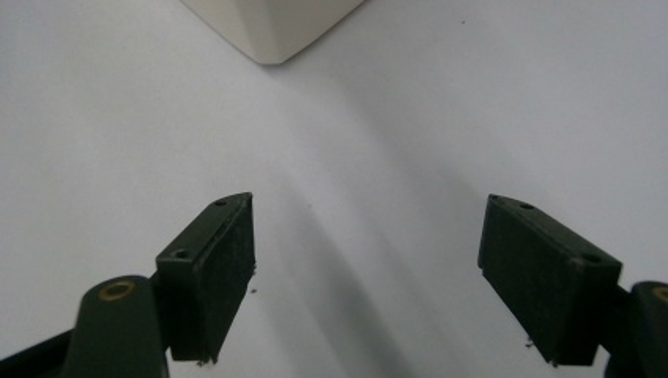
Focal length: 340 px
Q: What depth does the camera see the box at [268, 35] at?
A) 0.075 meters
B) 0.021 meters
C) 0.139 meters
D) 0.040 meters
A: C) 0.139 meters
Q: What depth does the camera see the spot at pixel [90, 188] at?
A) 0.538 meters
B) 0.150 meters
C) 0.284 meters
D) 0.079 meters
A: B) 0.150 meters
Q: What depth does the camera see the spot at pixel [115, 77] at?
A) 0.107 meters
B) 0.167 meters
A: B) 0.167 meters
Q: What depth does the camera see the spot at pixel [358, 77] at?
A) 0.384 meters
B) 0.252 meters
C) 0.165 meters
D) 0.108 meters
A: C) 0.165 meters
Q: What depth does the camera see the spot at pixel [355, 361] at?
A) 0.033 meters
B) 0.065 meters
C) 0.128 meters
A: C) 0.128 meters
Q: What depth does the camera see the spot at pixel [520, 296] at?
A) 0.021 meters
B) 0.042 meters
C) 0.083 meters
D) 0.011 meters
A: C) 0.083 meters
